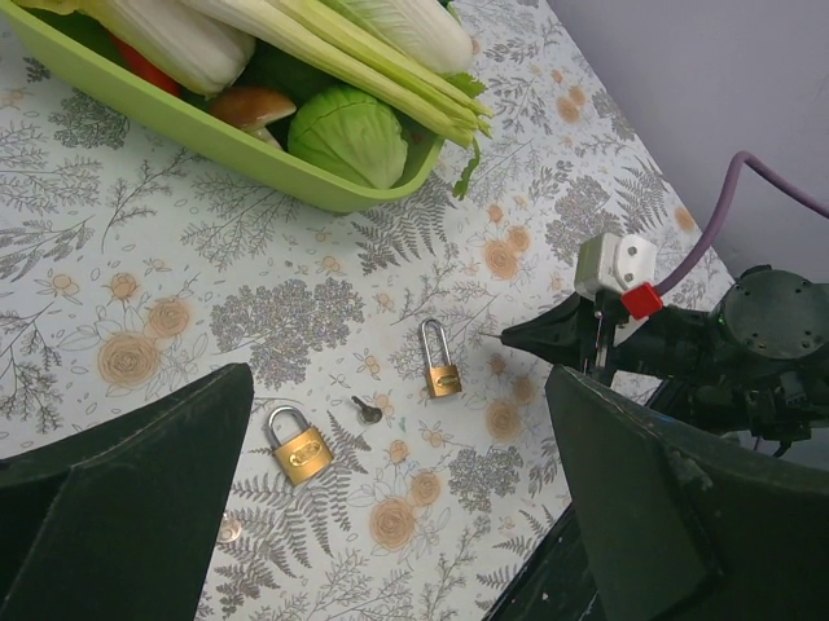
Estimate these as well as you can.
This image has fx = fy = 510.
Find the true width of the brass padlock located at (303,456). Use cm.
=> 3.6
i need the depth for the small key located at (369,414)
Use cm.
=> 42.4
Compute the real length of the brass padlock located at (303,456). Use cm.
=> 5.9
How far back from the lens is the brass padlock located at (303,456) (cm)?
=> 38.4
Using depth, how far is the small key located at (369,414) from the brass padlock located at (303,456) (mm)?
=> 66
